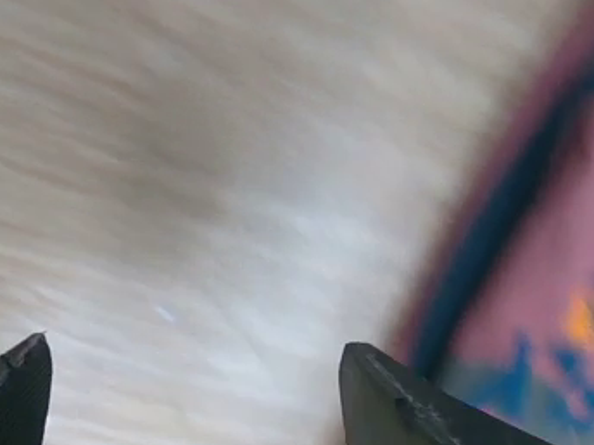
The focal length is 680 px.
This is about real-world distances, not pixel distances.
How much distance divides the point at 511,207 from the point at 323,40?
0.073 meters

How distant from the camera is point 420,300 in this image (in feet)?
0.713

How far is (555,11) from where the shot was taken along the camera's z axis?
0.674ft

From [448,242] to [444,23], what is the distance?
0.210 ft

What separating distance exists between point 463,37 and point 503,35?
0.040ft

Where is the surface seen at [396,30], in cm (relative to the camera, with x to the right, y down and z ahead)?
(2.6, -5.2, 19.3)

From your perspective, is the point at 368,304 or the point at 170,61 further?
the point at 368,304

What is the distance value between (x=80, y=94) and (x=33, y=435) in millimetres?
90

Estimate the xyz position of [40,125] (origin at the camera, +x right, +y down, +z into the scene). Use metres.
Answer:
(-0.067, -0.025, 0.172)

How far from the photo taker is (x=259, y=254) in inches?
7.87

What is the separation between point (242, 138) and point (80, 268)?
0.058 metres

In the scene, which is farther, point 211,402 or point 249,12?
point 211,402

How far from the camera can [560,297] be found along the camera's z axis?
19.9cm

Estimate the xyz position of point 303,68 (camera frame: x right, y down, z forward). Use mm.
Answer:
(1, -42, 189)

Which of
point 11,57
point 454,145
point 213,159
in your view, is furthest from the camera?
point 454,145

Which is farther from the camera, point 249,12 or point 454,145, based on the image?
point 454,145

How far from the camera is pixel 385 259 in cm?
21.3

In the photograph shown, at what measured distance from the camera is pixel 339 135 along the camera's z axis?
19.7 centimetres

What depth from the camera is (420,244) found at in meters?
0.214

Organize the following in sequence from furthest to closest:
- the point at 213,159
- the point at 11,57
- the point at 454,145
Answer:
the point at 454,145
the point at 213,159
the point at 11,57

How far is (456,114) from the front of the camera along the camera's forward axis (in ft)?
0.675

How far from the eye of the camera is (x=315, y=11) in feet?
0.608

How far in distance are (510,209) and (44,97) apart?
5.26 inches
